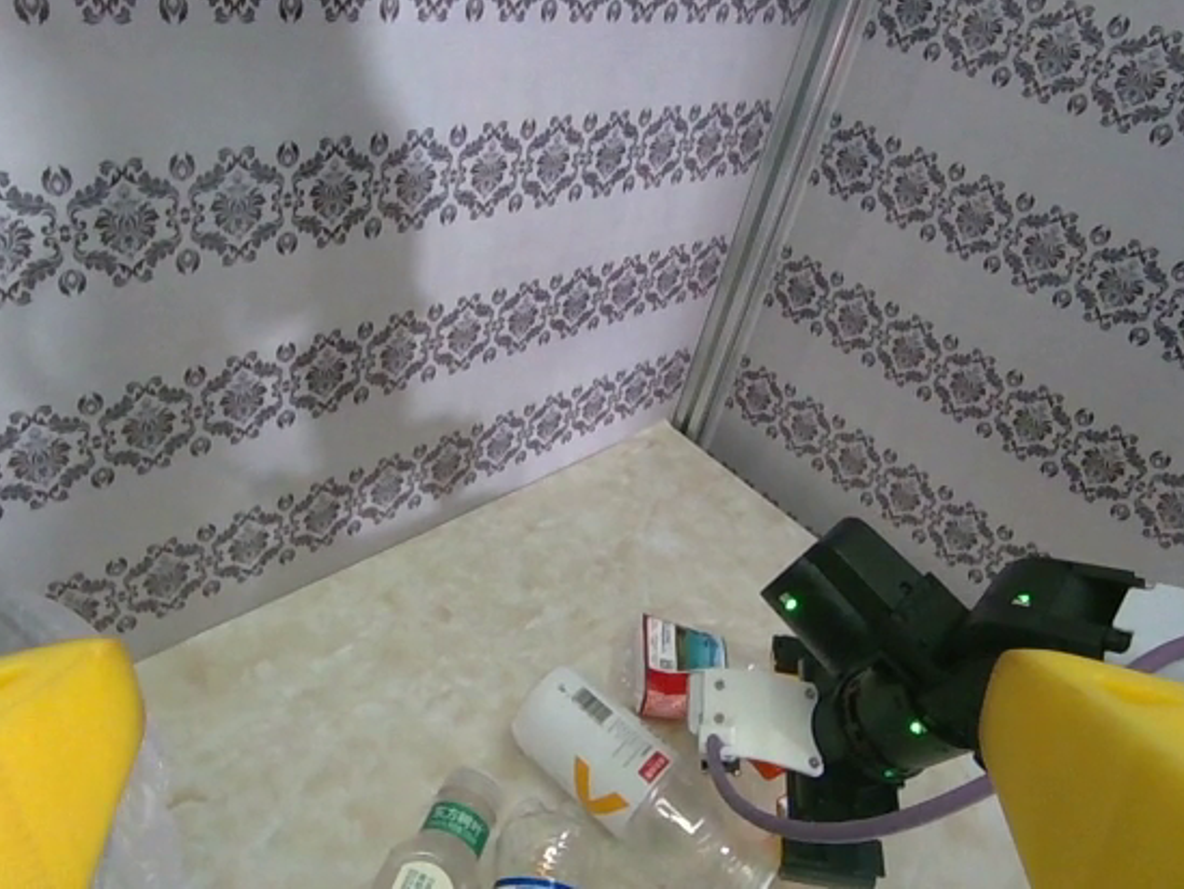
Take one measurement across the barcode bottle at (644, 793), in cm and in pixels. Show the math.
Actual span ≈ 6.3 cm
Edges: (609, 829), (679, 759)
Apparent span = √((679 − 609)² + (829 − 759)²) = 99 px
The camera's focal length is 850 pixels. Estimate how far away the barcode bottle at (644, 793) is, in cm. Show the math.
Distance from the camera = focal length × actual span / apparent span = 850 × 6.3 / 99 = 54.1 cm
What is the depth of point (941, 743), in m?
0.41
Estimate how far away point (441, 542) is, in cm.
75.3
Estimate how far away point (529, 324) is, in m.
0.71
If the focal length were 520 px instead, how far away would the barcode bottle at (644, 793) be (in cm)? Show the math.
Distance from the camera = focal length × actual span / apparent span = 520 × 6.3 / 99 = 33.1 cm
